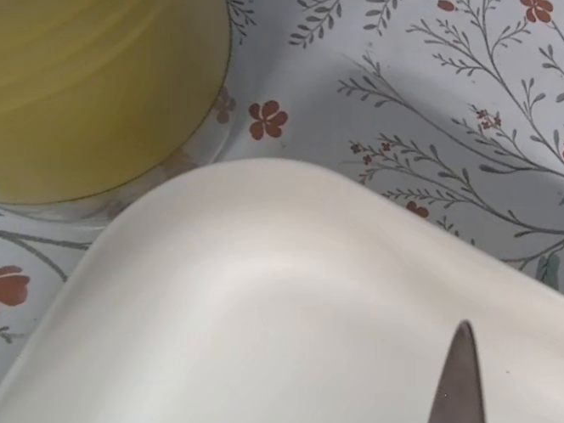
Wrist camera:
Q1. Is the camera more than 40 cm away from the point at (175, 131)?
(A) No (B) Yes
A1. (A) No

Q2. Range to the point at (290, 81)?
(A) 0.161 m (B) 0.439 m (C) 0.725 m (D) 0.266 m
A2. (D) 0.266 m

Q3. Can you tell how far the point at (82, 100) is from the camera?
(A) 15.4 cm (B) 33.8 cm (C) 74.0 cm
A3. (A) 15.4 cm

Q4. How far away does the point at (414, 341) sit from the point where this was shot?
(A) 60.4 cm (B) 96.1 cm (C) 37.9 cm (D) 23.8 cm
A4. (D) 23.8 cm

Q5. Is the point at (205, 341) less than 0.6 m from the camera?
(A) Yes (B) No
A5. (A) Yes

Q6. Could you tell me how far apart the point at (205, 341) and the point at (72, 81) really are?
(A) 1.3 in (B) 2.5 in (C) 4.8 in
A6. (C) 4.8 in

